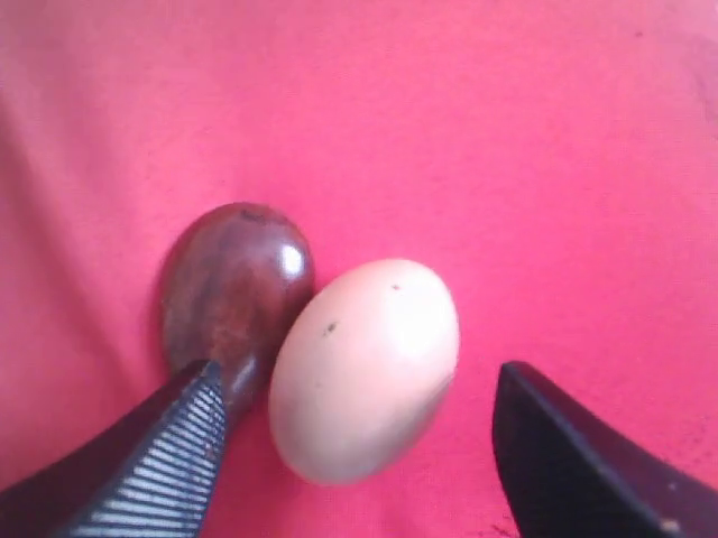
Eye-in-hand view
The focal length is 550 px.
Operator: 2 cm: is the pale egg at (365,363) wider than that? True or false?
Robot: true
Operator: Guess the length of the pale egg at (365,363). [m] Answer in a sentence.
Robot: From one end to the other, the pale egg at (365,363) is roughly 0.056 m.
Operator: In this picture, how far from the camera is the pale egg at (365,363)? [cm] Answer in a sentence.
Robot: The camera is separated from the pale egg at (365,363) by 11.9 cm.
